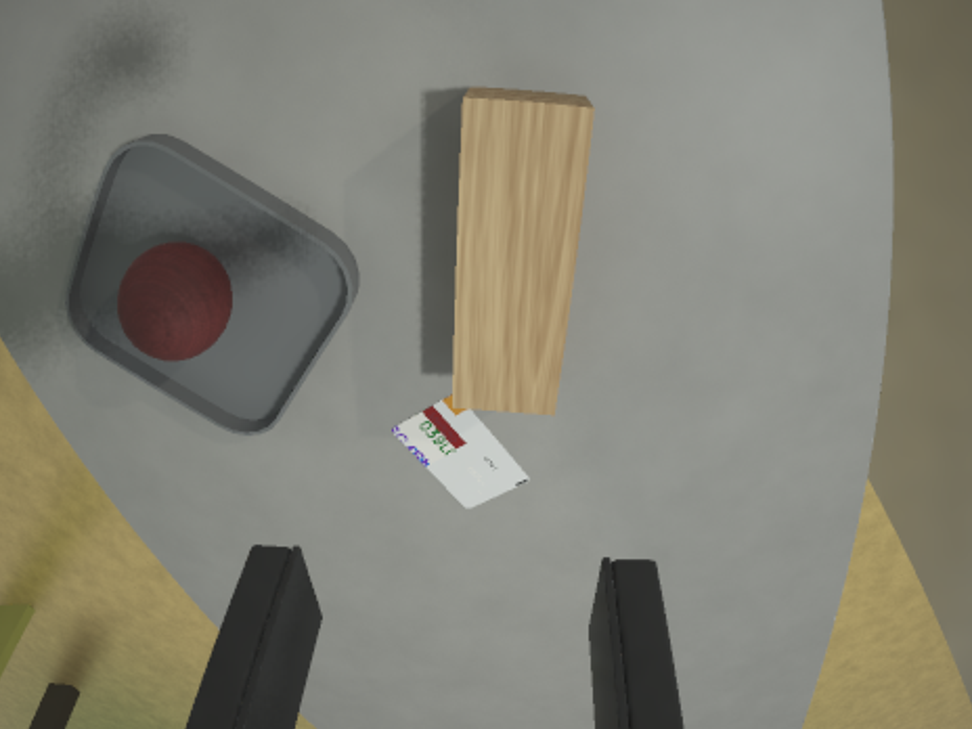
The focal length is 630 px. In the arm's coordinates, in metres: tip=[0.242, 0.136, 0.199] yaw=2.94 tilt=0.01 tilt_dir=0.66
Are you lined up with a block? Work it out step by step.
Block: at (516, 244)
Where the gripper would land: (497, 215)
Offset right in the picture ≈ 0.009 m
Offset up in the picture ≈ -0.013 m
Picture right, in the arm's axes = (cos(yaw), sin(yaw)) = (cos(2.94), sin(2.94)) = (-0.980, 0.200)
Picture up, in the arm's axes = (-sin(yaw), cos(yaw)) = (-0.200, -0.980)
Move = offset right × picture right + offset up × picture up = 0.009 × (-0.980, 0.200) + (-0.013) × (-0.200, -0.980) = (-0.006, 0.015) m
Goal = tip + move = (0.242, 0.136) + (-0.006, 0.015) = (0.236, 0.151) m
Distance to move = √((-0.006)² + 0.015²) = 0.016 m
Lined up (within 0.02 m)? 0.016 < 0.02, so yes
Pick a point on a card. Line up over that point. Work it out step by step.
Card: at (459, 453)
Where the gripper would land: (497, 215)
Offset right in the picture ≈ -0.026 m
Offset up in the picture ≈ -0.177 m
Picture right, in the arm's axes = (cos(yaw), sin(yaw)) = (cos(2.94), sin(2.94)) = (-0.980, 0.200)
Picture up, in the arm's axes = (-sin(yaw), cos(yaw)) = (-0.200, -0.980)
Move = offset right × picture right + offset up × picture up = -0.026 × (-0.980, 0.200) + (-0.177) × (-0.200, -0.980) = (0.061, 0.168) m
Goal = tip + move = (0.242, 0.136) + (0.061, 0.168) = (0.303, 0.304) m
Distance to move = √(0.061² + 0.168²) = 0.179 m
Already lined up (within 0.02 m)? 0.179 ≥ 0.02, so no
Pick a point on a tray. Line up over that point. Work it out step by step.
Tray: at (258, 256)
Where the gripper would land: (497, 215)
Offset right in the picture ≈ -0.137 m
Offset up in the picture ≈ -0.034 m
Picture right, in the arm's axes = (cos(yaw), sin(yaw)) = (cos(2.94), sin(2.94)) = (-0.980, 0.200)
Picture up, in the arm's axes = (-sin(yaw), cos(yaw)) = (-0.200, -0.980)
Move = offset right × picture right + offset up × picture up = -0.137 × (-0.980, 0.200) + (-0.034) × (-0.200, -0.980) = (0.141, 0.006) m
Goal = tip + move = (0.242, 0.136) + (0.141, 0.006) = (0.383, 0.142) m
Distance to move = √(0.141² + 0.006²) = 0.141 m
Already lined up (within 0.02 m)? 0.141 ≥ 0.02, so no
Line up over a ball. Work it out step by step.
Ball: at (174, 300)
Where the gripper would land: (497, 215)
Offset right in the picture ≈ -0.161 m
Offset up in the picture ≈ -0.031 m
Picture right, in the arm's axes = (cos(yaw), sin(yaw)) = (cos(2.94), sin(2.94)) = (-0.980, 0.200)
Picture up, in the arm's axes = (-sin(yaw), cos(yaw)) = (-0.200, -0.980)
Move = offset right × picture right + offset up × picture up = -0.161 × (-0.980, 0.200) + (-0.031) × (-0.200, -0.980) = (0.164, -0.002) m
Goal = tip + move = (0.242, 0.136) + (0.164, -0.002) = (0.406, 0.134) m
Distance to move = √(0.164² + (-0.002)²) = 0.164 m
Already lined up (within 0.02 m)? 0.164 ≥ 0.02, so no
